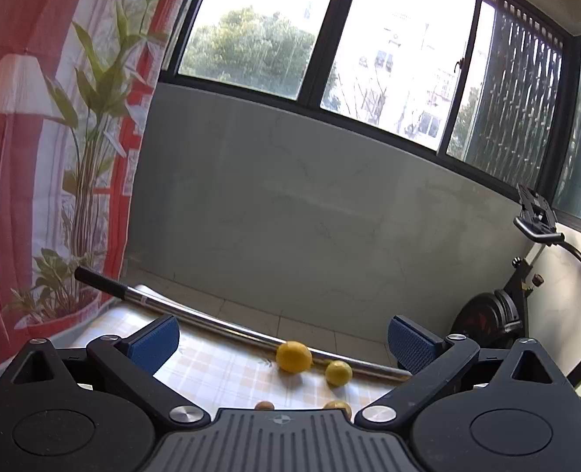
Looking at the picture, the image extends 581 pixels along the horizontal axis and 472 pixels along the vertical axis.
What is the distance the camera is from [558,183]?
1455 mm

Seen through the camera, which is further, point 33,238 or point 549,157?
point 549,157

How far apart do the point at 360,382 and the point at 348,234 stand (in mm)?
1026

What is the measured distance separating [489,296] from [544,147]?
1091mm

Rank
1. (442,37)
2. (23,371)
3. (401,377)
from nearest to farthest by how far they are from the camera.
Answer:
(23,371)
(401,377)
(442,37)

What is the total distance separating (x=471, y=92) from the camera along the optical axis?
1.48m

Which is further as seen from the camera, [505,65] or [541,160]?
[541,160]

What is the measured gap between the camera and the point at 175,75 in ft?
4.92

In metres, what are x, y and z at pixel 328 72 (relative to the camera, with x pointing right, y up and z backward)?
(0.195, 0.817, -1.490)

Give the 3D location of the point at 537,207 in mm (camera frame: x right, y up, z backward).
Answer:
(1090, 128, -1142)

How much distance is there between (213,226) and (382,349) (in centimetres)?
108.1

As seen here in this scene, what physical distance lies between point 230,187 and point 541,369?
4.979ft

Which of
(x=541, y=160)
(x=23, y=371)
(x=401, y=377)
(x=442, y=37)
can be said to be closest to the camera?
(x=23, y=371)

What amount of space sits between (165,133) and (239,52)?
57.4cm

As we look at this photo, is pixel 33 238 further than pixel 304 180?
No

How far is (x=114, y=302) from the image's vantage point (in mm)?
571

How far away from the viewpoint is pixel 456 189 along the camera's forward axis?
57.26 inches

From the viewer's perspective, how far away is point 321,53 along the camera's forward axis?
1463 millimetres

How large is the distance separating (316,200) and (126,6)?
113.9 cm

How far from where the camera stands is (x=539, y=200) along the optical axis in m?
1.18

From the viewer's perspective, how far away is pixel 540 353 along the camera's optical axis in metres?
0.07

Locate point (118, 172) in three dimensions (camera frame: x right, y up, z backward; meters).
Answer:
(-0.500, 0.188, -0.852)

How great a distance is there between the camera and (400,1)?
1.35m
